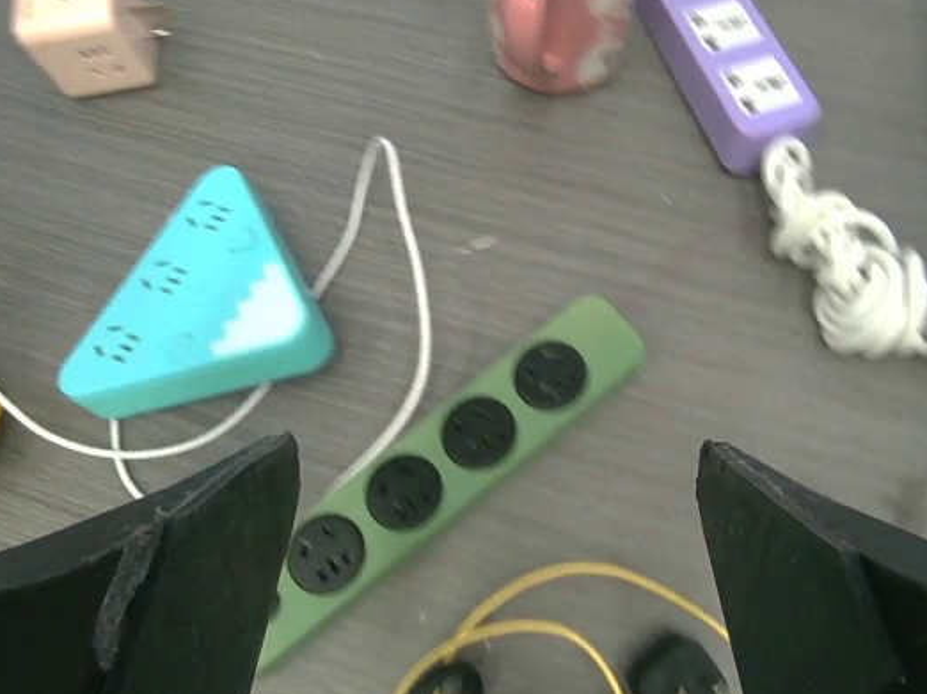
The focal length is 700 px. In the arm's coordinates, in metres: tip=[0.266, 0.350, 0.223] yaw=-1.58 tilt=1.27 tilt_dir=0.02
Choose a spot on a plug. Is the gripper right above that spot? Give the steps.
Plug: at (675, 680)
Going straight down, the gripper lands at: (531, 577)
Error right in the picture ~ 0.062 m
Error up in the picture ~ -0.045 m
Picture right, in the arm's axes = (cos(yaw), sin(yaw)) = (cos(-1.58), sin(-1.58)) = (-0.009, -1.000)
Picture up, in the arm's axes = (-sin(yaw), cos(yaw)) = (1.000, -0.009)
Move = error right * picture right + error up * picture up = 0.062 * (-0.009, -1.000) + (-0.045) * (1.000, -0.009) = (-0.046, -0.062) m
Target = tip + move = (0.266, 0.350) + (-0.046, -0.062) = (0.220, 0.288) m
Distance to move = sqrt((-0.046)**2 + (-0.062)**2) = 0.077 m
Lined up (within 0.02 m)? 0.077 >= 0.02, so no
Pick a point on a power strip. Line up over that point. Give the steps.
Power strip: at (446, 462)
Going straight down, the gripper lands at: (531, 577)
Error right in the picture ~ -0.038 m
Error up in the picture ~ 0.050 m
Picture right, in the arm's axes = (cos(yaw), sin(yaw)) = (cos(-1.58), sin(-1.58)) = (-0.009, -1.000)
Picture up, in the arm's axes = (-sin(yaw), cos(yaw)) = (1.000, -0.009)
Move = error right * picture right + error up * picture up = -0.038 * (-0.009, -1.000) + 0.050 * (1.000, -0.009) = (0.050, 0.038) m
Target = tip + move = (0.266, 0.350) + (0.050, 0.038) = (0.316, 0.388) m
Distance to move = sqrt(0.050**2 + 0.038**2) = 0.063 m
Lined up before moving (within 0.02 m)? 0.063 >= 0.02, so no
